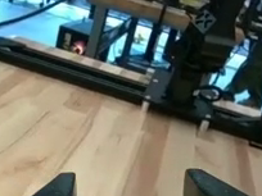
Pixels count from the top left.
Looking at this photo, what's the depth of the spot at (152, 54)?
Estimated at 3253 mm.
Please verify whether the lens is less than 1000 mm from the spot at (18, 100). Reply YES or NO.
YES
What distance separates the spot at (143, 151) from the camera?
Close to 600 mm.
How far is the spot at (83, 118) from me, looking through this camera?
About 650 mm from the camera.
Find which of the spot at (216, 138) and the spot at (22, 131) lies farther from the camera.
The spot at (216, 138) is the farther one.
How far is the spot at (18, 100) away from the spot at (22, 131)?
Roughly 102 mm.
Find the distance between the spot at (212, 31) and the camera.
Roughly 687 mm from the viewpoint.
